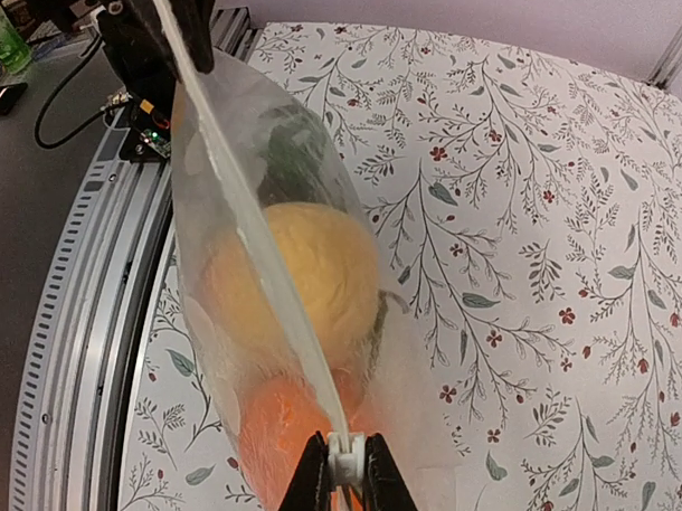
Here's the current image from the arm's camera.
- The spot at pixel (543, 192) is less than 18cm from camera, true? Return JSON.
- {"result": false}
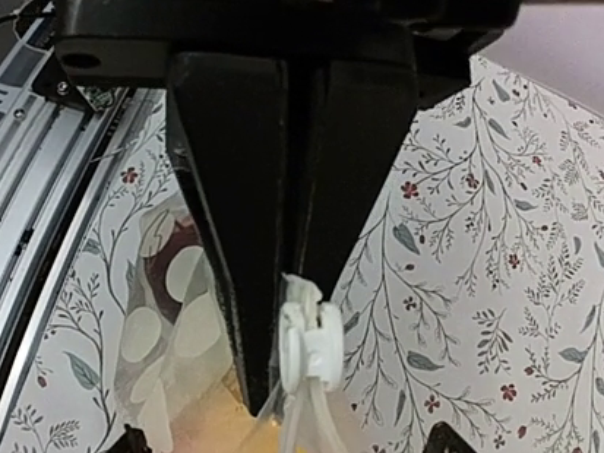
- The spot at pixel (51, 409) is less than 19cm from camera, true? Return JSON.
- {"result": false}
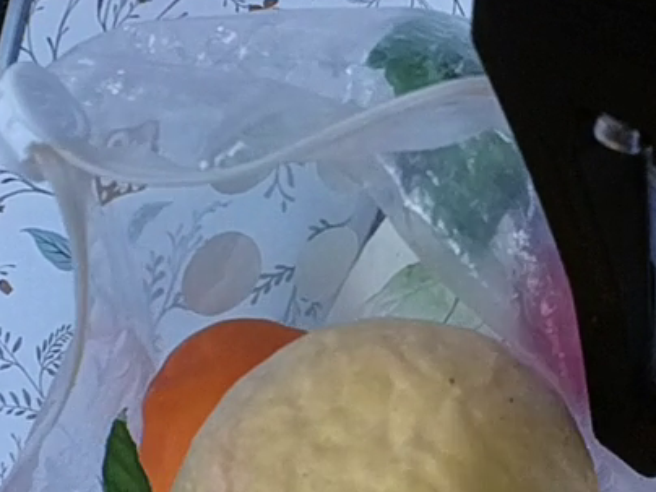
- The spot at pixel (479, 348) is less than 10cm from camera, true? Return JSON.
- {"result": true}
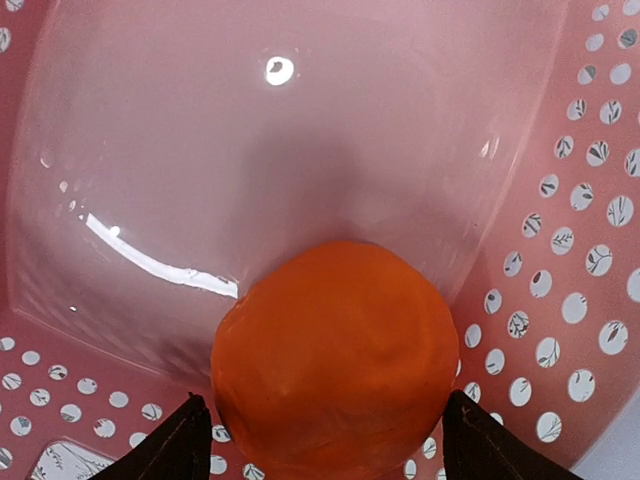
- The spot at pixel (177, 112) is less than 20cm from camera, true? Return JSON.
- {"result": true}
